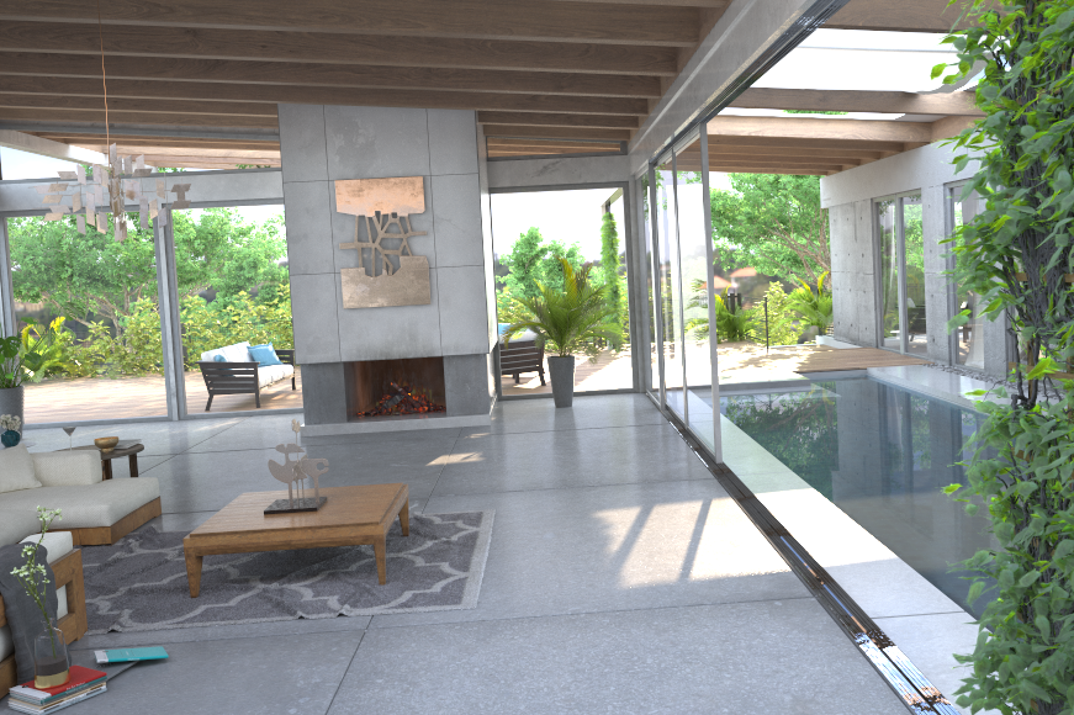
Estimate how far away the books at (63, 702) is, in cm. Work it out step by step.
Edges: (8, 700), (107, 689)
True size ≈ 40.5 cm
Size in pixels = √((107 − 8)² + (700 − 689)²) = 100 px
Focal length ≈ 1090 px
Depth = focal length × true size / size in pixels = 1090 × 40.5 / 100 = 441.4 cm
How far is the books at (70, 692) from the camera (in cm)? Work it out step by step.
Edges: (9, 697), (104, 687)
True size ≈ 39.3 cm
Size in pixels = √((104 − 9)² + (697 − 687)²) = 96 px
Depth = focal length × true size / size in pixels = 1090 × 39.3 / 96 = 446.2 cm
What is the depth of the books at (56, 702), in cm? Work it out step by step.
Edges: (8, 697), (105, 690)
True size ≈ 39.9 cm
Size in pixels = √((105 − 8)² + (697 − 690)²) = 97 px
Depth = focal length × true size / size in pixels = 1090 × 39.9 / 97 = 448.4 cm
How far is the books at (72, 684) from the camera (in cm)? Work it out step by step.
Edges: (9, 693), (106, 674)
True size ≈ 40.4 cm
Size in pixels = √((106 − 9)² + (693 − 674)²) = 99 px
Depth = focal length × true size / size in pixels = 1090 × 40.4 / 99 = 444.8 cm
